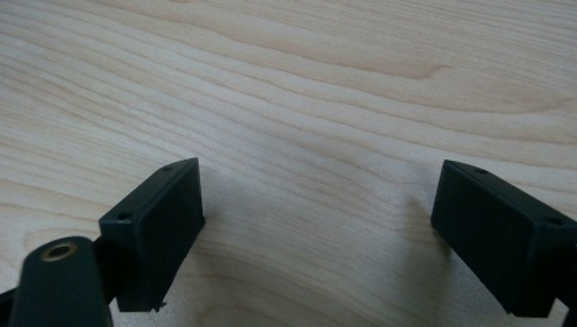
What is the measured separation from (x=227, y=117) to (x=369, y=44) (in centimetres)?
7.8

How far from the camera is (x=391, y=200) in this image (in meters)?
0.108

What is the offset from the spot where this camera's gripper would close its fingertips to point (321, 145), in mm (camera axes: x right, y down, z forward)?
(5, -14, 6)

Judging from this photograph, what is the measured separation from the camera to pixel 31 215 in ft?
0.349

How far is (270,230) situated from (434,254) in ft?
0.186

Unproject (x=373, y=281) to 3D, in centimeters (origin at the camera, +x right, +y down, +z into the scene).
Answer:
(2.8, 3.8, 9.6)

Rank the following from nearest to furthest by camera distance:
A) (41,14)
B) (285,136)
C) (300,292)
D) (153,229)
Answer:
(153,229) → (300,292) → (285,136) → (41,14)

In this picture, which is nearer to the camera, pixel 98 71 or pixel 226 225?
pixel 226 225

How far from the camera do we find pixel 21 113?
0.411ft

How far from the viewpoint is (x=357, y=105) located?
12.7 centimetres

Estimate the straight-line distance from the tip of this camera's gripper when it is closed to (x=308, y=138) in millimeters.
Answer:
18

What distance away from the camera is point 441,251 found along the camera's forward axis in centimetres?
10.1

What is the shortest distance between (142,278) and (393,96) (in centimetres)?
11.5

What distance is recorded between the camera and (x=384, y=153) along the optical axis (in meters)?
0.117

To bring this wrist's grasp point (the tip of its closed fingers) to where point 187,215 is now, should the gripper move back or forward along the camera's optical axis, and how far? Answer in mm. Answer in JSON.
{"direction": "back", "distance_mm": 31}

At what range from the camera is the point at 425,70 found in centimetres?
13.6

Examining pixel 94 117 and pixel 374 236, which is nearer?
pixel 374 236

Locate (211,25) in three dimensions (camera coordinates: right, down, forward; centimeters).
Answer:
(-3.8, -7.0, 14.9)

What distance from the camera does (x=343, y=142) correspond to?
0.389ft

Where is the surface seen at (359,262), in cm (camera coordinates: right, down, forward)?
(2.4, 3.3, 9.9)

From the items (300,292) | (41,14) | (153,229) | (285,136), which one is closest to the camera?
(153,229)

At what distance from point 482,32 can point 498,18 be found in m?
0.015

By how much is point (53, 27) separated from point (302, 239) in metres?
0.163

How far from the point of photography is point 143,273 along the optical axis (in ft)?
0.203

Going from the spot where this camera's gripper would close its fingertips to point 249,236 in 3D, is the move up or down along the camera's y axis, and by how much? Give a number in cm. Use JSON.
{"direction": "down", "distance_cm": 1.9}

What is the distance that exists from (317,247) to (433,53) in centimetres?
10.8

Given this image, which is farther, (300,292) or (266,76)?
(266,76)
